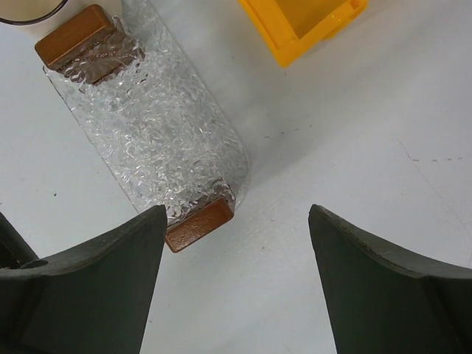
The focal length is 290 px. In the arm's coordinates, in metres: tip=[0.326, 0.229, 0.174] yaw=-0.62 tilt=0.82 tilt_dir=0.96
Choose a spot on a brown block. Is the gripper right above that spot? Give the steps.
Brown block: at (217, 213)
Where the gripper would land: (239, 184)
Error right in the picture: about -0.018 m
Error up in the picture: about -0.015 m
Picture right, in the arm's axes = (cos(yaw), sin(yaw)) = (cos(-0.62), sin(-0.62)) = (0.814, -0.581)
Picture up, in the arm's axes = (-sin(yaw), cos(yaw)) = (0.581, 0.814)
Move = error right * picture right + error up * picture up = -0.018 * (0.814, -0.581) + (-0.015) * (0.581, 0.814) = (-0.023, -0.002) m
New position = tip + move = (0.326, 0.229) + (-0.023, -0.002) = (0.303, 0.227) m
Distance to move = sqrt((-0.023)^2 + (-0.002)^2) = 0.023 m
Lined up (within 0.02 m)? 0.023 >= 0.02, so no
